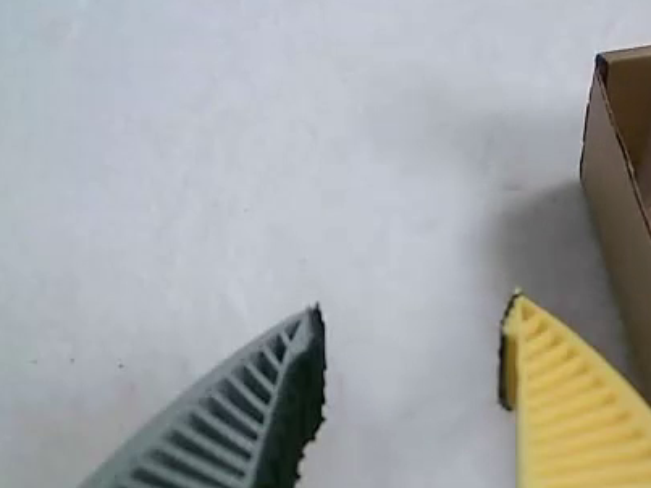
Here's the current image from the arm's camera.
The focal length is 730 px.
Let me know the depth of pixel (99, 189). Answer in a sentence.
The photo places pixel (99, 189) at a depth of 11.1 in.

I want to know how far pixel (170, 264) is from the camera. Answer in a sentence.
Pixel (170, 264) is at a depth of 10.1 in.

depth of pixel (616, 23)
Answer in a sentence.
Pixel (616, 23) is at a depth of 11.6 in.

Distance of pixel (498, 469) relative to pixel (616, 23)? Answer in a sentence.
As the crow flies, pixel (616, 23) to pixel (498, 469) is 7.7 in.

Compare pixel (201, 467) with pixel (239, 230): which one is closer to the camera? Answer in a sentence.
Between pixel (201, 467) and pixel (239, 230), the lens is nearest to pixel (201, 467).

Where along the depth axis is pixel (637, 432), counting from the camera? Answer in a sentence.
From the lens, pixel (637, 432) is about 4.0 in away.

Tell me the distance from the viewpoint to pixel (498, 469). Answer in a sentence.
Judging by eye, pixel (498, 469) is 7.9 in from the camera.

